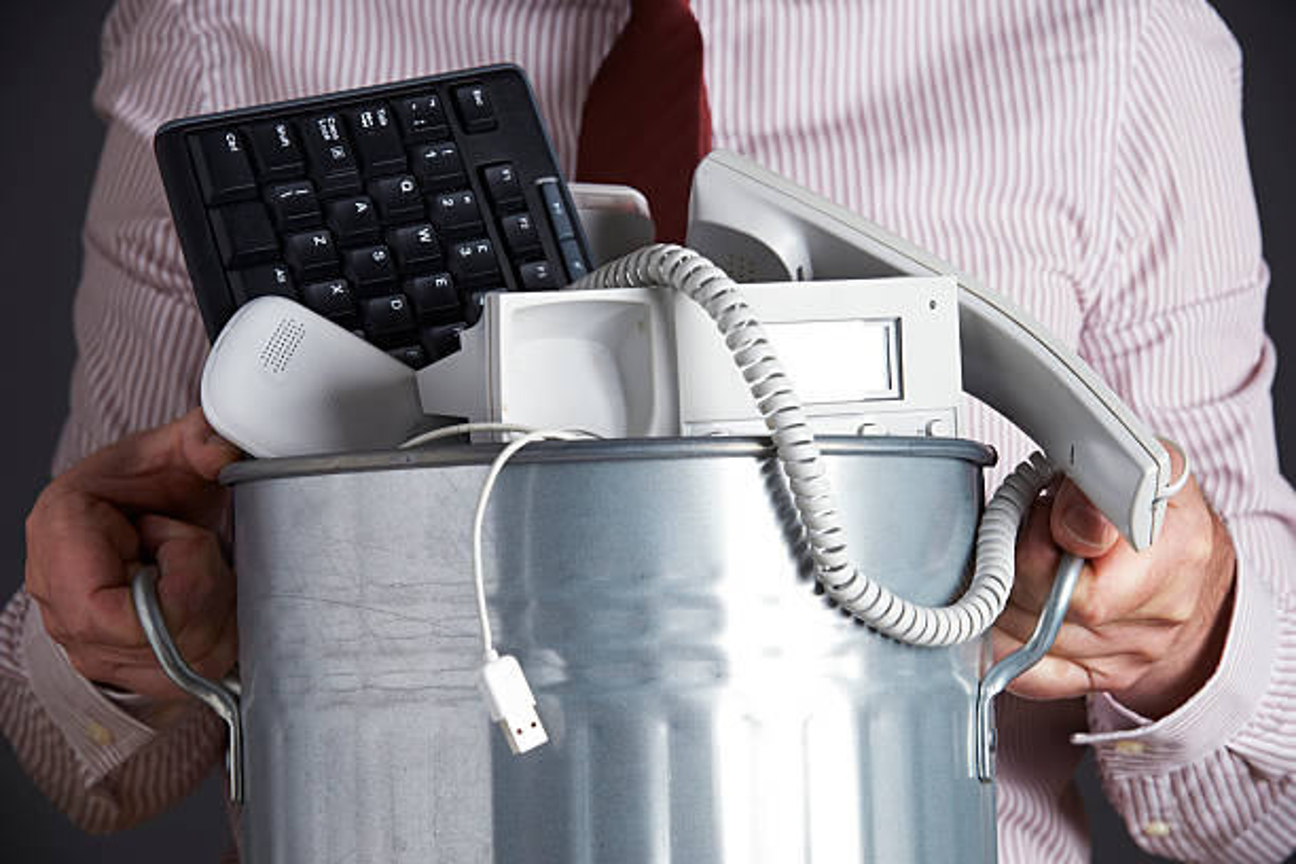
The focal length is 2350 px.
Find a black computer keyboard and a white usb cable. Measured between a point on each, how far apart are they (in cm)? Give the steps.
Black computer keyboard: at (375, 206), depth ≈ 92.2 cm
White usb cable: at (498, 666), depth ≈ 72.5 cm
Gap in the image plane ≈ 17.2 cm
Depth gap = 92.2 - 72.5 = 19.7 cm
Straight-line distance = √(gap in the image plane² + depth gap²) = √(17.2² + 19.7²) = 26.2 cm
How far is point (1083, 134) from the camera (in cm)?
125.8
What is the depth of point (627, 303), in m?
0.785
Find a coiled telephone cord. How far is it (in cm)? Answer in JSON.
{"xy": [814, 473], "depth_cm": 73.1}
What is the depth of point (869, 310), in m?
0.790
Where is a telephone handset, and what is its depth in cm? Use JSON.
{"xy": [987, 329], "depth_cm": 81.8}
